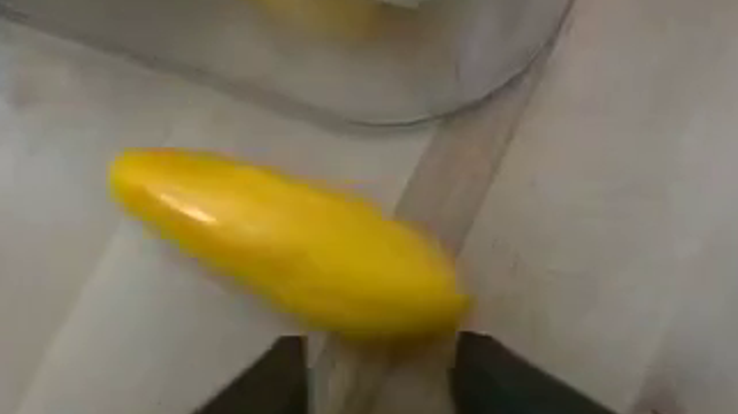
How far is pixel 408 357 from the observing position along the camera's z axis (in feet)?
0.37

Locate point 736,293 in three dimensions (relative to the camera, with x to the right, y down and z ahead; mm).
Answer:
(51, 12, 106)

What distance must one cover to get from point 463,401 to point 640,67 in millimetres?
59

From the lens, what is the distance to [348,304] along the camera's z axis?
0.10 metres

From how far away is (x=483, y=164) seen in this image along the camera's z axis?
119mm

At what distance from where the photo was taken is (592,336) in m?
0.11

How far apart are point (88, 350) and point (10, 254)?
2.6cm

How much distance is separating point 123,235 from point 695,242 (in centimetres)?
9.2

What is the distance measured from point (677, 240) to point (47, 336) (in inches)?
4.05

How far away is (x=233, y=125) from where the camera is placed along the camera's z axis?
0.13 meters

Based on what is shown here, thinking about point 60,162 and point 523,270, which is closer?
point 523,270

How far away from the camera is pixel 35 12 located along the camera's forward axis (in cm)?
14.7

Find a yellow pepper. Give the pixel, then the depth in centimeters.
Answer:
(288, 247), 10.6 centimeters

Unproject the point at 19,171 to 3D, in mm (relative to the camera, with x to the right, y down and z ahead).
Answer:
(-66, -7, 137)

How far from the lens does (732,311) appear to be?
10.6cm

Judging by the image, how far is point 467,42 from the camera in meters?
0.12
